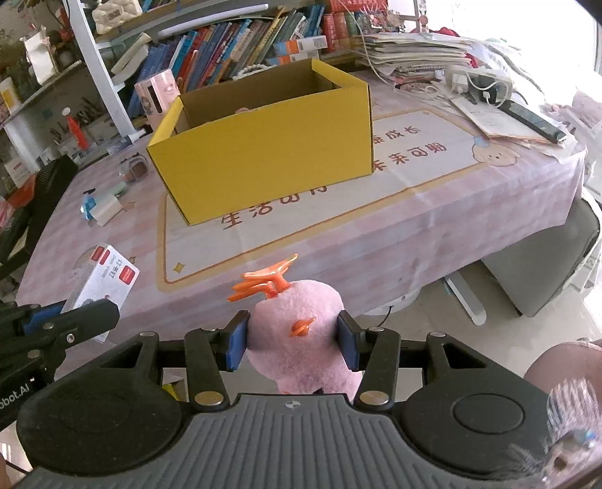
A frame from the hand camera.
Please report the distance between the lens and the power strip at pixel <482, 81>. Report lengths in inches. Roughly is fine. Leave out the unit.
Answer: 16
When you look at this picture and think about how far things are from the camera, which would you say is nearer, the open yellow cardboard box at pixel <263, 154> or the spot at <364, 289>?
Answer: open yellow cardboard box at pixel <263, 154>
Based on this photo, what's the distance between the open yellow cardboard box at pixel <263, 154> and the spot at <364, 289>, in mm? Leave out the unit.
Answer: 199
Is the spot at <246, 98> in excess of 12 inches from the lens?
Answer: Yes.
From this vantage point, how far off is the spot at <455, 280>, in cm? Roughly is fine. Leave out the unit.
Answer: 100
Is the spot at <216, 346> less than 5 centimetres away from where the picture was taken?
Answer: No.
